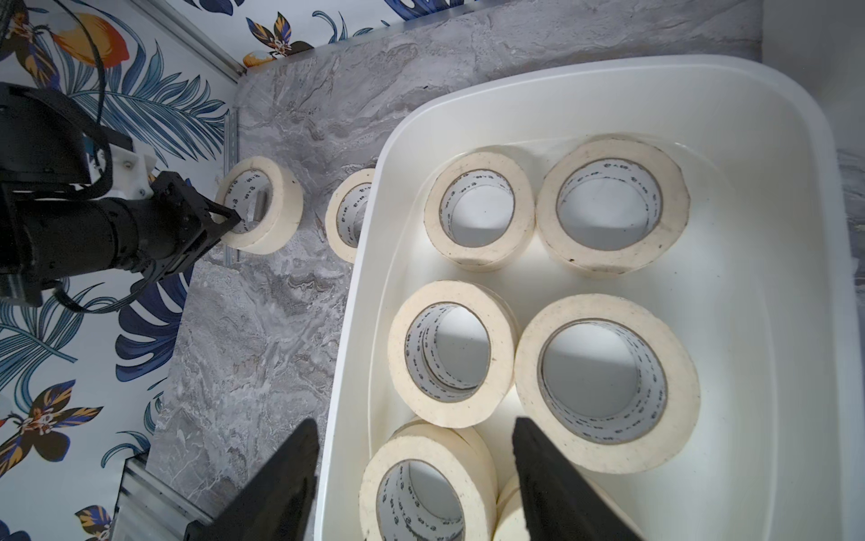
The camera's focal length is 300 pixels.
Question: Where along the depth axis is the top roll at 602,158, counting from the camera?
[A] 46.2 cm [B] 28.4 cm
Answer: B

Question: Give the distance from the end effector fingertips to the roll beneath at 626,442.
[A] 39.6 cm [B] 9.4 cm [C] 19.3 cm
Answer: C

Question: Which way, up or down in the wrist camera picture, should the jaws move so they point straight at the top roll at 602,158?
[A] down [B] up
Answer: B

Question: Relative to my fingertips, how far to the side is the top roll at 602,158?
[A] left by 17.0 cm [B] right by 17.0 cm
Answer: B

